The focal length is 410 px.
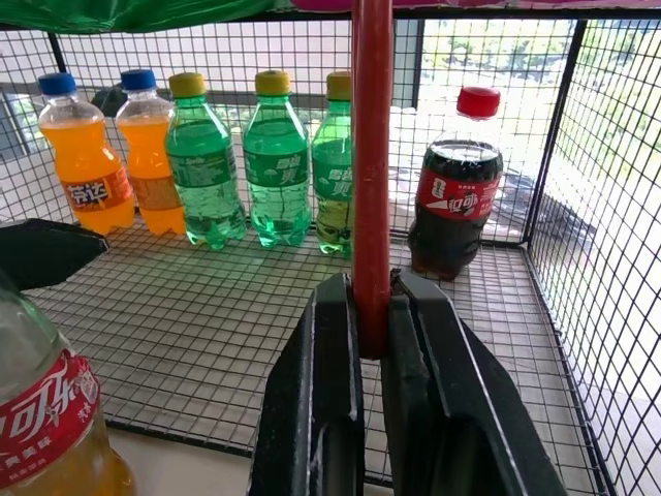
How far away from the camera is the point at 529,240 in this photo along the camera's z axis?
0.390m

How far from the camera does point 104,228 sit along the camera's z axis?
1.410 feet

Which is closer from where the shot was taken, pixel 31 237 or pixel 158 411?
pixel 31 237

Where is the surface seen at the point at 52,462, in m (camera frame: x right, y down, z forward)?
(-0.103, 0.080, 0.152)

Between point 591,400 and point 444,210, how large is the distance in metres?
0.156

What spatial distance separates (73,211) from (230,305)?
0.726 ft

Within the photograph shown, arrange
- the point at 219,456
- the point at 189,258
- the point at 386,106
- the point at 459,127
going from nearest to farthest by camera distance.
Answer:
1. the point at 386,106
2. the point at 219,456
3. the point at 459,127
4. the point at 189,258

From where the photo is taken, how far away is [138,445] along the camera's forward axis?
23.4 cm

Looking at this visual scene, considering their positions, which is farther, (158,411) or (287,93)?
(287,93)

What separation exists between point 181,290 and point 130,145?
15.4 cm

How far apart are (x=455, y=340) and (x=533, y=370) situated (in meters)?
0.240

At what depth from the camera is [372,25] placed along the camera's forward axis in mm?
73

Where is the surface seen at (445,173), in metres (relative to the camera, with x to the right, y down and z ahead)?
(0.090, -0.056, 0.303)

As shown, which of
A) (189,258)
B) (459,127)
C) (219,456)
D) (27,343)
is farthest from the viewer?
(189,258)

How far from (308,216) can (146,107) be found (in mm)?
183

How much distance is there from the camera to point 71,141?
388mm

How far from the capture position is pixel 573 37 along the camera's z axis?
12.30 inches

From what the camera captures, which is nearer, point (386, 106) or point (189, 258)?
point (386, 106)

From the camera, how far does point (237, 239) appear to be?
41.1 centimetres

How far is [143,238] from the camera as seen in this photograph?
426mm

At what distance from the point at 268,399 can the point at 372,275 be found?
0.031 metres

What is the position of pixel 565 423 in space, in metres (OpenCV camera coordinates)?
(0.139, 0.101, 0.234)

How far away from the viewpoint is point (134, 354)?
290mm
